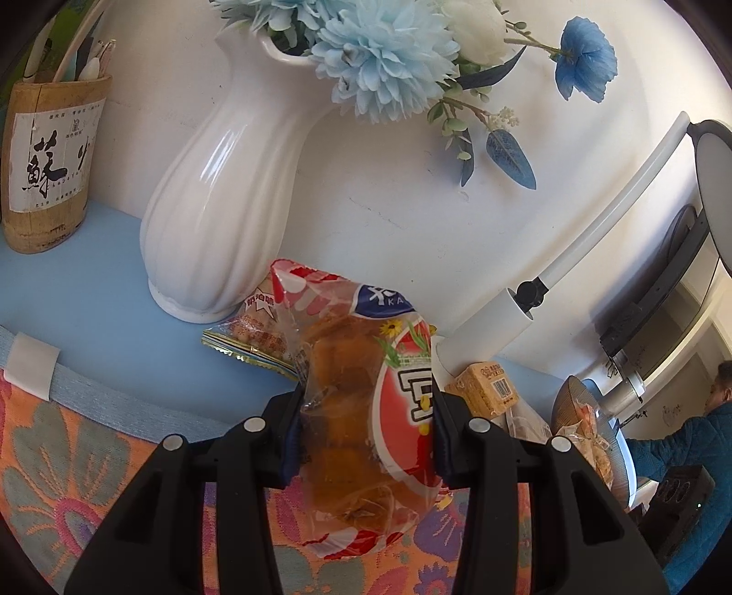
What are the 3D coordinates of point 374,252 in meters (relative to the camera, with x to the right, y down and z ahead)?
(0.008, -0.045, 0.264)

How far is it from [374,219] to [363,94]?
0.158 meters

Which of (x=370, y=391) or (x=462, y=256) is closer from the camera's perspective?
(x=370, y=391)

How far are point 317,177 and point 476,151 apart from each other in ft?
0.449

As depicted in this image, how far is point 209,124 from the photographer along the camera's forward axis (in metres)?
0.098

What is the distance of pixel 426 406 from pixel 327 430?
0.032 meters

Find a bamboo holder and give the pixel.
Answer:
[46,170]

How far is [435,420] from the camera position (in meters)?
0.081

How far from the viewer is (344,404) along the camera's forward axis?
0.258 feet

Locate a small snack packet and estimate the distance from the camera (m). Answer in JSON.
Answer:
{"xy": [247, 334], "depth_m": 0.154}

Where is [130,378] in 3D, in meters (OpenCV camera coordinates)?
(-0.130, 0.043, 0.110)

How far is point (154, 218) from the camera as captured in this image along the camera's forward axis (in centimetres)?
11.1

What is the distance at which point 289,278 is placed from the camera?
0.094m

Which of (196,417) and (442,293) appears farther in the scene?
(442,293)

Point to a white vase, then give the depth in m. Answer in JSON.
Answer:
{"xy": [220, 206], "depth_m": 0.114}

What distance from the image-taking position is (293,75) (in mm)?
77

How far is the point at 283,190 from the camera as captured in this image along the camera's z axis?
13.5 centimetres

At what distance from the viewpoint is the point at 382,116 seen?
0.313 feet

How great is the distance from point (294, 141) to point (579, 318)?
0.561m
